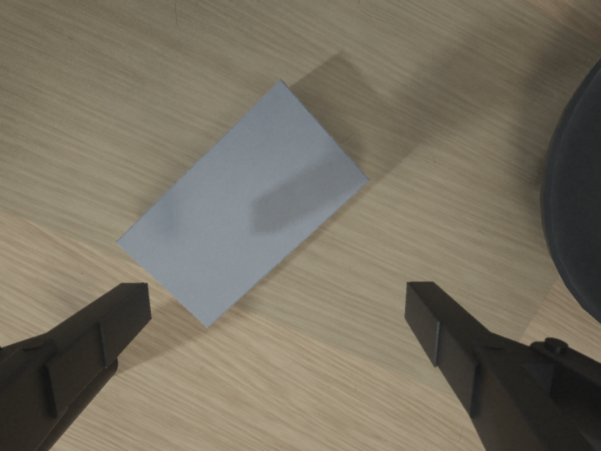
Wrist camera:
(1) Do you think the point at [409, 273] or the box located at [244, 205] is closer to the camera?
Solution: I'd say the box located at [244, 205].
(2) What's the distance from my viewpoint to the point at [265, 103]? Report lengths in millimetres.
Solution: 154 mm from the camera.
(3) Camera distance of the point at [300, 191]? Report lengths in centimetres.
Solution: It's about 16.1 cm away.
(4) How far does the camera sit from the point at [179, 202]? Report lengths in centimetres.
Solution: Close to 16.1 cm.
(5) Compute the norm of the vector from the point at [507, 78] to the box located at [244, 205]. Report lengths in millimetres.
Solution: roughly 157 mm
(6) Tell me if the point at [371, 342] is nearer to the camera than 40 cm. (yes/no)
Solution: Yes.
